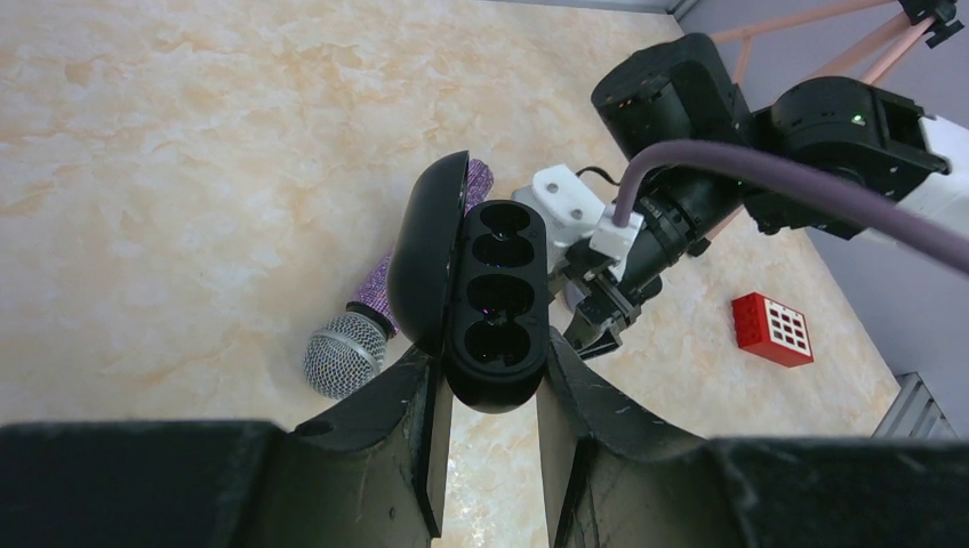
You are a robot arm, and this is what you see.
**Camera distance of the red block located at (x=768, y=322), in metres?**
0.575 m.

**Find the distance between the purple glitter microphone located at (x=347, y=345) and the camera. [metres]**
0.306 m.

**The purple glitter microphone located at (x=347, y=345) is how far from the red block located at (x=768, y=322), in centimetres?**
49.3 cm.

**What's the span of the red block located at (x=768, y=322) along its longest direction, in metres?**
0.104 m.

